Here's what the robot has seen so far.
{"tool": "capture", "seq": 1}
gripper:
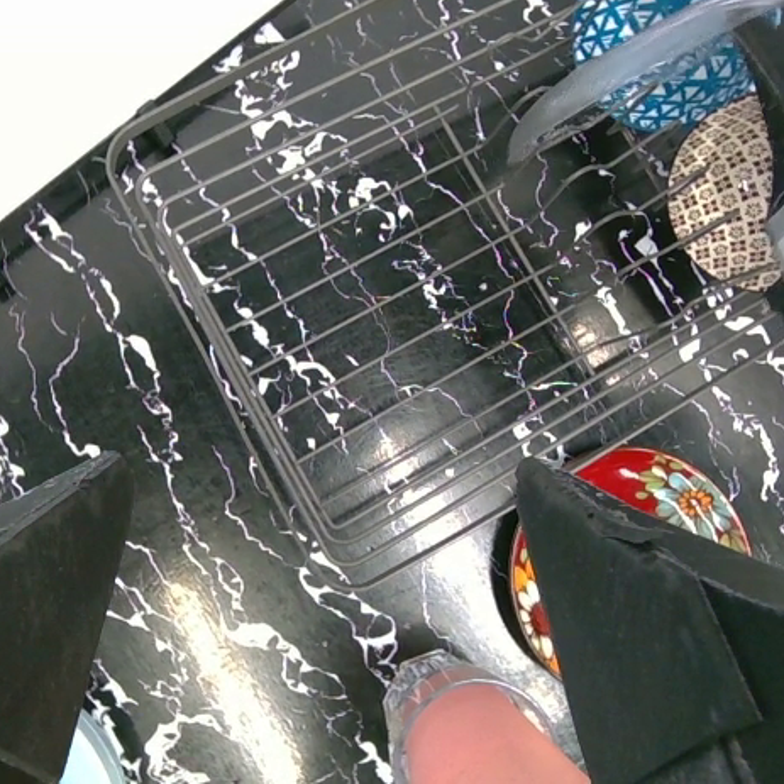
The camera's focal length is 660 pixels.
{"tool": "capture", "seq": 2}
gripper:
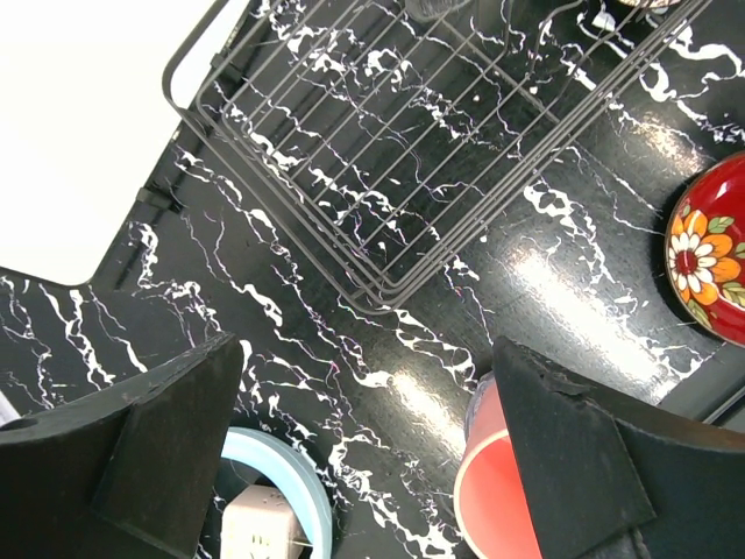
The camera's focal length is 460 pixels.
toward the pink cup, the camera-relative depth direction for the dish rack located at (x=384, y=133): closer
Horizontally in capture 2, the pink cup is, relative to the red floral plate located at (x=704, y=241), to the left.
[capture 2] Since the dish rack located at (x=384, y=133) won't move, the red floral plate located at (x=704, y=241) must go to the left in the image to meet it.
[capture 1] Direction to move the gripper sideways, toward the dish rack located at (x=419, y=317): right.
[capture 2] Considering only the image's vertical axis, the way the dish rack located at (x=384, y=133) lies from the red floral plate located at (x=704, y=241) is up.
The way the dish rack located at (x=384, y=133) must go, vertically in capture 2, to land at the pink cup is down.
